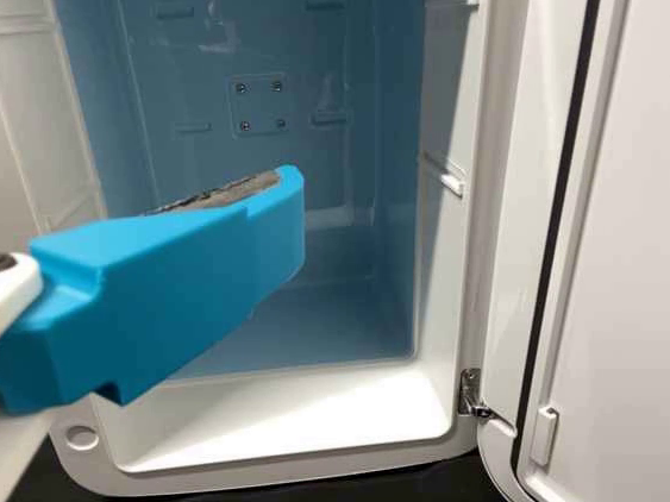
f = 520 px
- camera-to-point (593, 163) distance: 214mm
- shallower of point (224, 433) and point (596, 58): point (596, 58)
- extra camera distance point (393, 158) compared to point (440, 0): 127mm
- farther item, point (443, 104) vs point (590, 150): point (443, 104)
- range point (590, 150) to point (443, 104): 92mm
